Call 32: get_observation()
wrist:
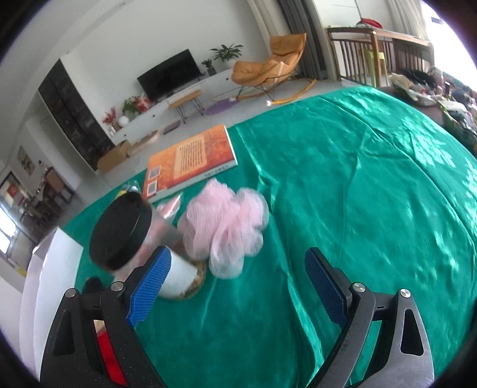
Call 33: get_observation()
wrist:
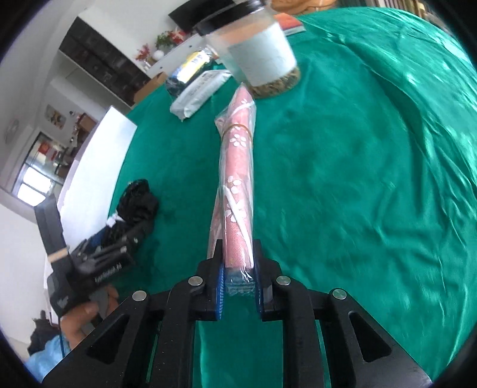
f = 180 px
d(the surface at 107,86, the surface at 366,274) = 3962 mm
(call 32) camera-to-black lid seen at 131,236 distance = 125 mm
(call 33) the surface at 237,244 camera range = 98 mm
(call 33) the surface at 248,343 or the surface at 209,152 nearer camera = the surface at 248,343
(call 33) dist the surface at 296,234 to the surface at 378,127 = 114 mm
